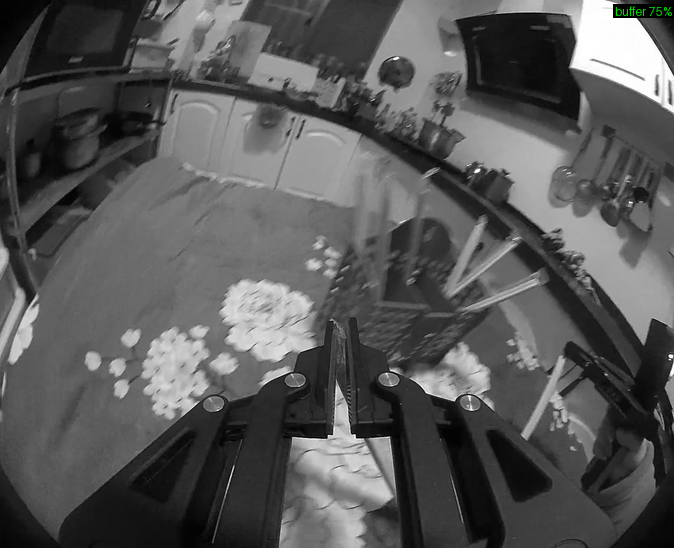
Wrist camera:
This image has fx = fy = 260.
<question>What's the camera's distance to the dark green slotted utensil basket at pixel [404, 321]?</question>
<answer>0.224 meters</answer>
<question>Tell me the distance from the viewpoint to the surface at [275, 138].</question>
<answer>1.402 meters</answer>
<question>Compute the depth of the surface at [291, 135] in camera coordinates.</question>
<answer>1.410 meters</answer>
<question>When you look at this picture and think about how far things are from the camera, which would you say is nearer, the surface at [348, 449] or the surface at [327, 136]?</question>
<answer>the surface at [348, 449]</answer>
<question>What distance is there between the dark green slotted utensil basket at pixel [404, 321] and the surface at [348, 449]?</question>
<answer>0.129 meters</answer>
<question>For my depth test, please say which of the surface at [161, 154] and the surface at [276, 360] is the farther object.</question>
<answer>the surface at [161, 154]</answer>
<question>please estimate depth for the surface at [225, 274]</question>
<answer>0.292 meters</answer>
